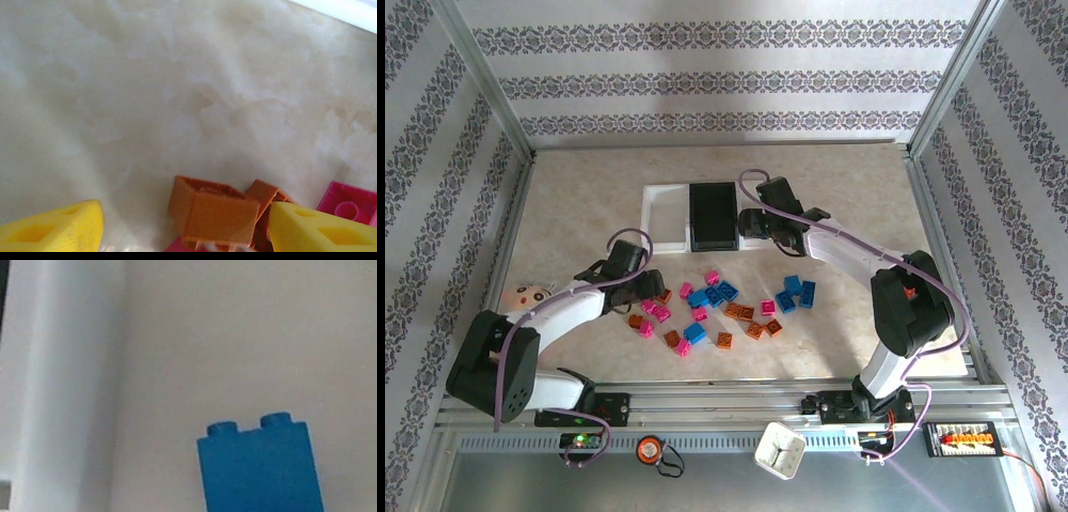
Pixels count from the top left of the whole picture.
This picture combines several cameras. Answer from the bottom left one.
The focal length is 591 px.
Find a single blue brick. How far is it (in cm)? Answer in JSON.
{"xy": [260, 494], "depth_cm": 16.4}
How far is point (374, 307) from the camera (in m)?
0.203
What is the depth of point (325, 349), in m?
0.204
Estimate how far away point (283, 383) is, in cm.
20.4
